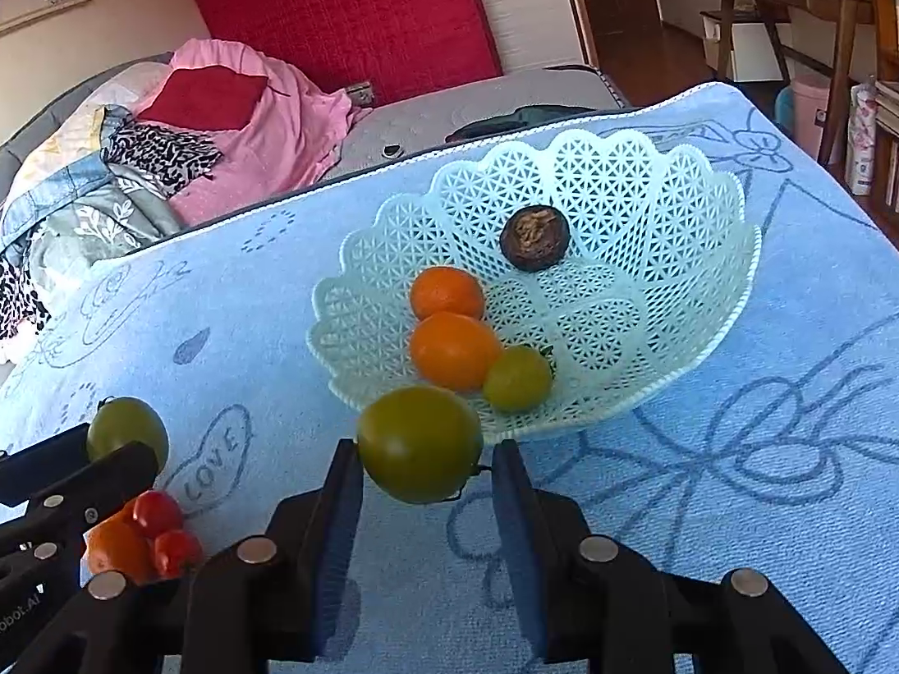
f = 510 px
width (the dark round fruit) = 0.042 meters
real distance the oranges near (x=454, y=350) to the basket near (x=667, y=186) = 0.149 meters
